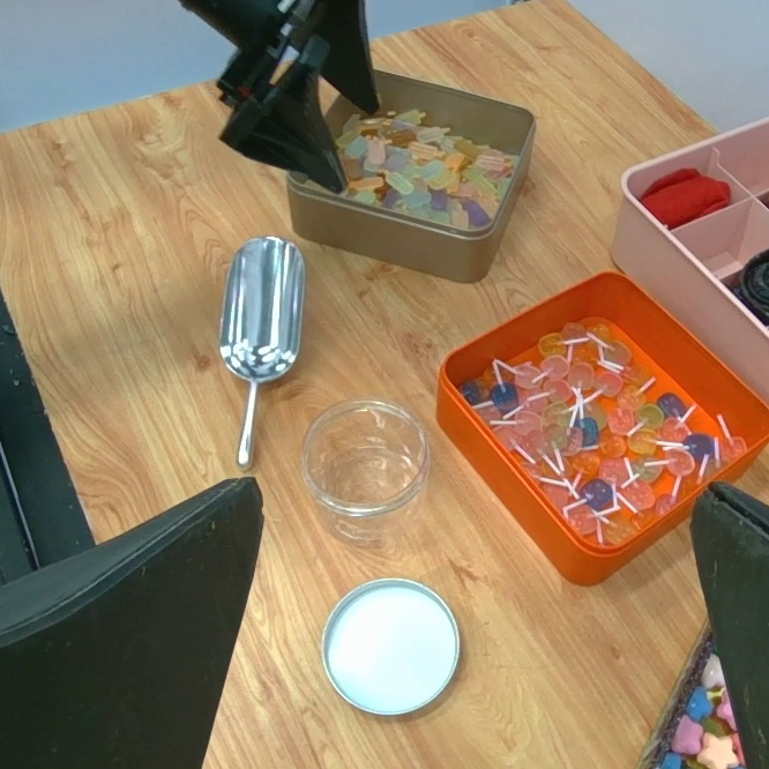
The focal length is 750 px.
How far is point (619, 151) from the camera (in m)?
0.77
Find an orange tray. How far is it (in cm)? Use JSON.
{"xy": [605, 301], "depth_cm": 61.6}
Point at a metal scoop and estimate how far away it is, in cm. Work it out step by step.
Pixel: (267, 273)
Edge pixels: (219, 348), (296, 356)
Span in the image = √((296 − 219)² + (356 − 348)²) = 77 px
Real span ≈ 5.5 cm
Depth = focal length × real span ÷ span in the image = 750 × 5.5 ÷ 77 = 53.6 cm
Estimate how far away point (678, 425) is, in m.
0.58
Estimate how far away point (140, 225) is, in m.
0.65
